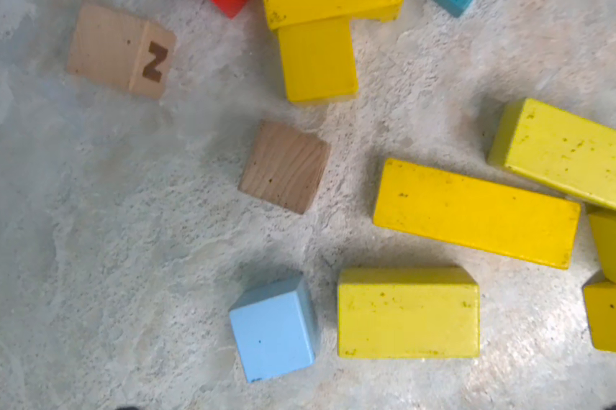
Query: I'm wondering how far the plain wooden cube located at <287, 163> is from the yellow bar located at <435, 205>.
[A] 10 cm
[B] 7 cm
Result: [B] 7 cm
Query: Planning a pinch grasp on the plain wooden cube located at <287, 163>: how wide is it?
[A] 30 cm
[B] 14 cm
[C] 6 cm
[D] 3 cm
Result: [D] 3 cm
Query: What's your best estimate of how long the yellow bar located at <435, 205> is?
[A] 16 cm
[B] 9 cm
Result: [B] 9 cm
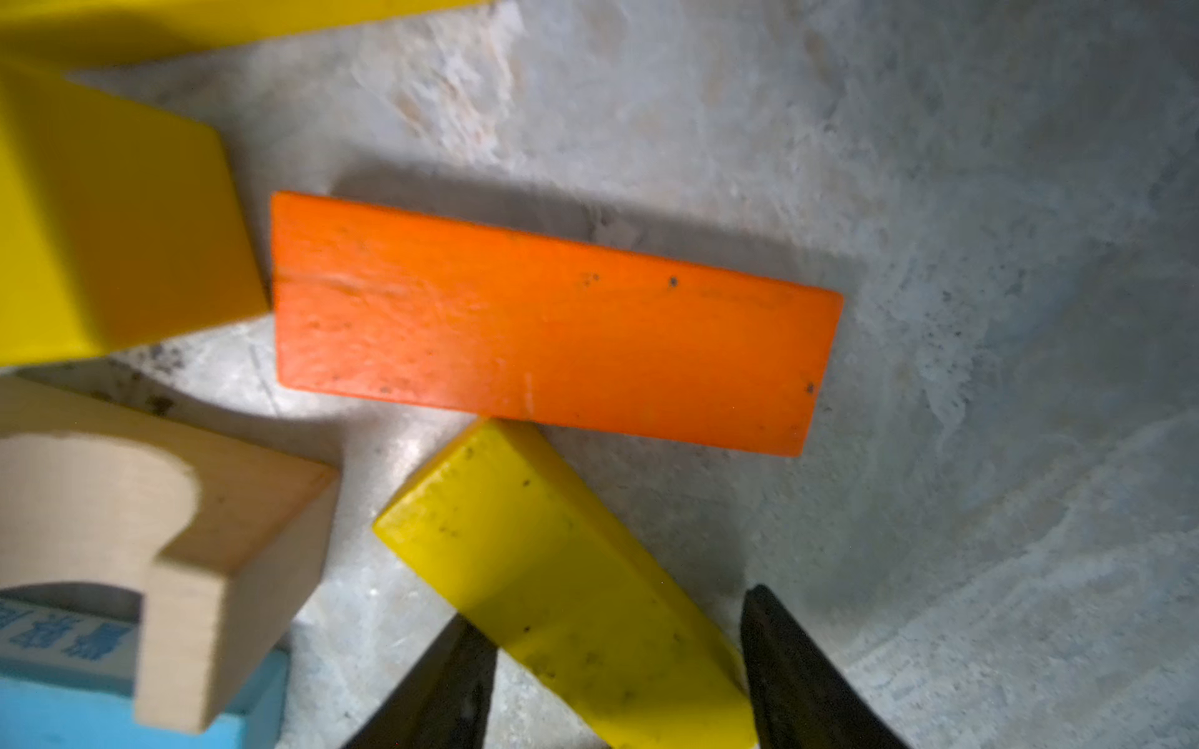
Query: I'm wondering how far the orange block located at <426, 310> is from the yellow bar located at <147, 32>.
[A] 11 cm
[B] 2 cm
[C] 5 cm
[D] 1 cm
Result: [C] 5 cm
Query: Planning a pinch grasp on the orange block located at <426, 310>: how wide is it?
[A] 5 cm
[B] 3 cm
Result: [B] 3 cm
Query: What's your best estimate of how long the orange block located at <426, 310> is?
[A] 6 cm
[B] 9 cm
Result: [B] 9 cm
